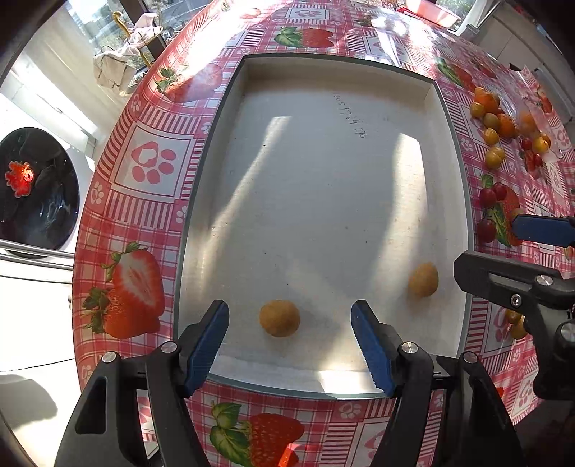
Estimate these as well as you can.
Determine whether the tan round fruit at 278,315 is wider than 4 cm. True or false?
False.
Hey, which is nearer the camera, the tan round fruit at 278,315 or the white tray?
tan round fruit
